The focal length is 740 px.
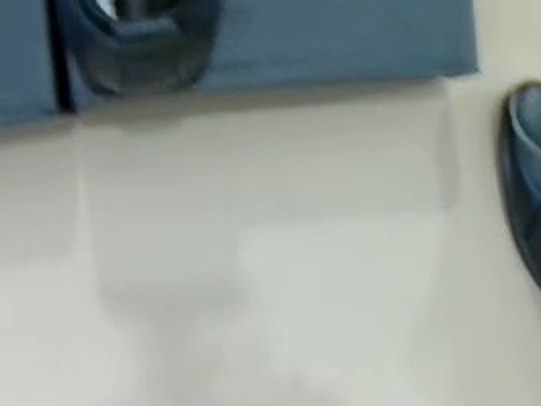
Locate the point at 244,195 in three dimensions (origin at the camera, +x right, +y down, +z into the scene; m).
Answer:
(-0.014, -0.004, 0.424)

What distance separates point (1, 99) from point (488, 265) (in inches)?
11.36

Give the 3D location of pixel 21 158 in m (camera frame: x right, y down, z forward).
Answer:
(-0.143, -0.028, 0.416)

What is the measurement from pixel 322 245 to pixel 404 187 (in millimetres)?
60

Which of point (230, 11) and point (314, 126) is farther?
point (314, 126)

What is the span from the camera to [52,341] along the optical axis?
398mm

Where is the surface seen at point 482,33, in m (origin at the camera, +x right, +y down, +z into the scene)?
(0.134, -0.111, 0.459)

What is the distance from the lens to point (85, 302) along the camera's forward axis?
404 millimetres

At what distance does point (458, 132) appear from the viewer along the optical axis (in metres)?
0.444

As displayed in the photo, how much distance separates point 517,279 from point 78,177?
0.265m

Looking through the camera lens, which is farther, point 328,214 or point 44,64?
point 328,214

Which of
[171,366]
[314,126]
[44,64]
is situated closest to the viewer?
[44,64]

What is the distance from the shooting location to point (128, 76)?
30.6 cm

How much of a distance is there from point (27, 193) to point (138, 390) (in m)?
0.128

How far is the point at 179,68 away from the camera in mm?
317

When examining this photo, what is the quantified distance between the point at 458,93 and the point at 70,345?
274 millimetres

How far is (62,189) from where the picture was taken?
415mm

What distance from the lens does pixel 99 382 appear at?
396mm

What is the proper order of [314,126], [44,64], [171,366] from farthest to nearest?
[314,126]
[171,366]
[44,64]

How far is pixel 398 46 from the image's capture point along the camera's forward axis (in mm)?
383

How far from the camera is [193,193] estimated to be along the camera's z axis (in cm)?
42.1

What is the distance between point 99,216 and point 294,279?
116 millimetres

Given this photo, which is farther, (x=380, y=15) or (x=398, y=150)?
(x=398, y=150)
